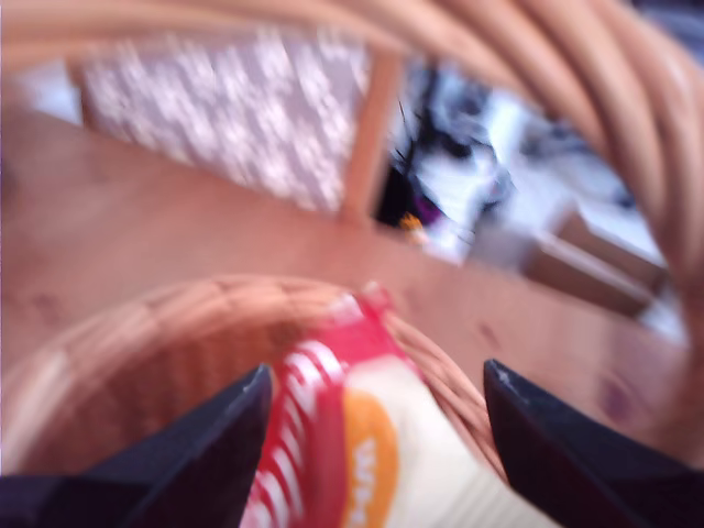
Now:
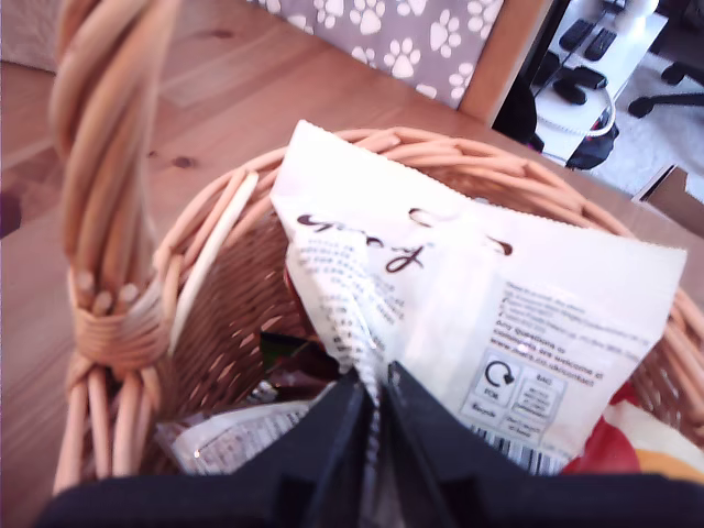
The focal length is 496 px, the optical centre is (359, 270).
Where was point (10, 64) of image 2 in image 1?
out of view
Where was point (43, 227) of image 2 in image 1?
out of view
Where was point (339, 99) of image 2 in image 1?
[222, 229]
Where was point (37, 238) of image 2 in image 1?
out of view
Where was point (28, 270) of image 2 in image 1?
out of view
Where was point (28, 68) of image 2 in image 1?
out of view
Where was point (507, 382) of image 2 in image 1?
out of view
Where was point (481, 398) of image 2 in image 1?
out of view
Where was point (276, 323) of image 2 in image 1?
hidden
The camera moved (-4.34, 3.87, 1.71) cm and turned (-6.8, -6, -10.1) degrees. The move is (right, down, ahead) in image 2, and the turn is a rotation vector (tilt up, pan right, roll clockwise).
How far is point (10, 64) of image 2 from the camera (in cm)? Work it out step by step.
Match in image 1: out of view, so can't triangulate
Estimated depth ≈ 36.9 cm
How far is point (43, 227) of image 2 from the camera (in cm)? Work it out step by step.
Match in image 1: out of view, so can't triangulate
Estimated depth ≈ 28.5 cm
